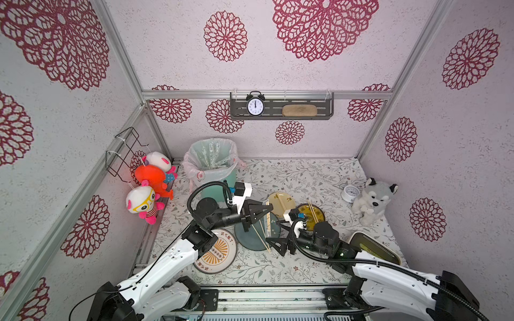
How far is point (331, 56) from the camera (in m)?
0.837
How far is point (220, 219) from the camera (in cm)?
58.7
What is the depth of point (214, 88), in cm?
94.1
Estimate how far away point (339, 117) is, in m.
1.072
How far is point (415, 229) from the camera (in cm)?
85.5
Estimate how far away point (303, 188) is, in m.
1.096
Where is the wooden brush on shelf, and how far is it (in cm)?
(288, 110), 92.5 cm
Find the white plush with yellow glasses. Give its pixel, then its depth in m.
(142, 199), 0.807 m
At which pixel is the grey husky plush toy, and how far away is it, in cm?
(370, 206), 86.2 cm
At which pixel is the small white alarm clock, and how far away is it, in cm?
(349, 193), 102.9 cm
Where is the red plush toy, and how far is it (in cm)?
(149, 175), 90.1 cm
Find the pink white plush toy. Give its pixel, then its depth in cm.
(153, 158), 95.6 cm
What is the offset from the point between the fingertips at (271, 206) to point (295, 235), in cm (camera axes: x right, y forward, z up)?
8.0, 2.5, -9.9
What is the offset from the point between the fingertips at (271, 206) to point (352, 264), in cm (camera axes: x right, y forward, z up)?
21.9, -6.9, -15.2
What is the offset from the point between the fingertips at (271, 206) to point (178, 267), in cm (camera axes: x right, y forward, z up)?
-24.6, -11.9, -13.9
